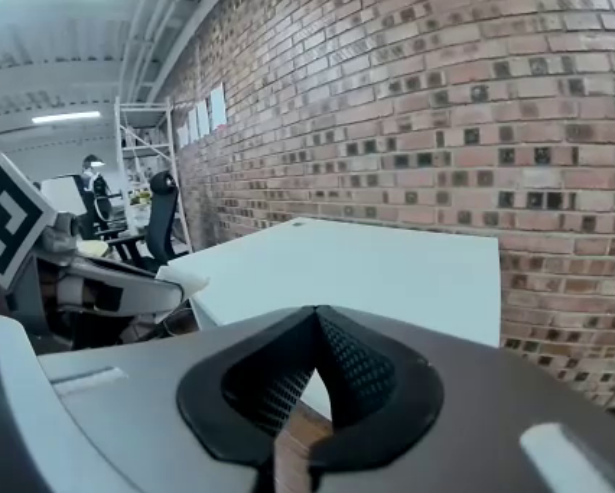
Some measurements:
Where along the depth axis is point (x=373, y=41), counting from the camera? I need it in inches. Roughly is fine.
It's 20 inches away.
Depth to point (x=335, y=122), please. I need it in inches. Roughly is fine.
Looks like 29 inches.
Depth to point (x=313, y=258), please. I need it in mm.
The camera is 593 millimeters from point (x=313, y=258).
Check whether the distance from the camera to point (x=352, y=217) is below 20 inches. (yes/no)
no
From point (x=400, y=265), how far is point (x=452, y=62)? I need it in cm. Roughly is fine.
Just about 59 centimeters.
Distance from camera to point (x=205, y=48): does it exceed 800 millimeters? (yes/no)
yes
